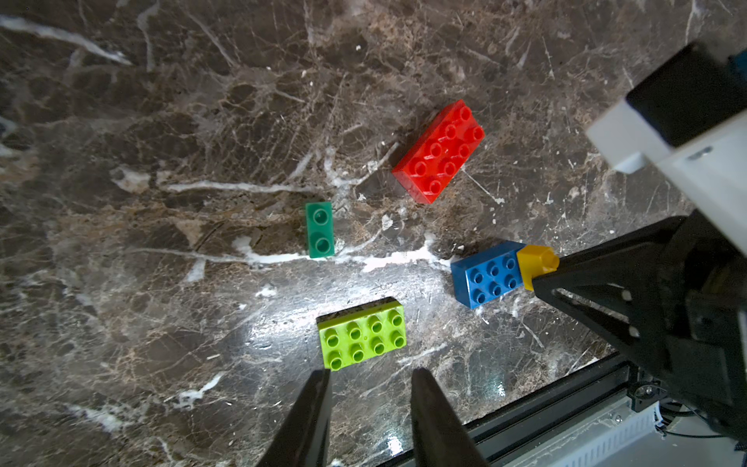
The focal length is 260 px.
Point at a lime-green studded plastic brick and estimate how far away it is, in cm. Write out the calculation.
Location: (362, 334)
Edges: (321, 347), (403, 318)
Apparent size = sqrt((403 - 321)^2 + (347 - 318)^2) = 87 px
True size: about 6.2 cm
Distance from the camera = focal length * true size / apparent size = 260 * 6.2 / 87 = 18.5 cm
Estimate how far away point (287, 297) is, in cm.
17.6
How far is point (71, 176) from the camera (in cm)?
13.1
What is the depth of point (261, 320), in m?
0.17
